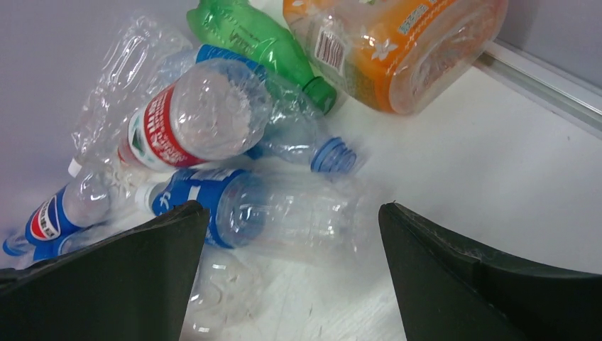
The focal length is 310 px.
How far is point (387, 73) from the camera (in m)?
0.191
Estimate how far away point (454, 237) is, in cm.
9.6
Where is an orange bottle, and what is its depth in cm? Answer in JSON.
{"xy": [392, 47], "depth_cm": 18.8}
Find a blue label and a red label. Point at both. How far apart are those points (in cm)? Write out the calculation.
Blue label: at (49, 225), depth ~ 33.0 cm
Red label: at (166, 148), depth ~ 21.6 cm
Offset across the image ~ 19.3 cm
Depth offset = 33.0 - 21.6 = 11.4 cm
Straight-line distance = sqrt(offset across the image**2 + depth offset**2) = sqrt(19.3**2 + 11.4**2) = 22.4 cm
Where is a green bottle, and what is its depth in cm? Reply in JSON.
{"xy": [228, 24], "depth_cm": 26.2}
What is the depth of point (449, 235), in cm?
9.8
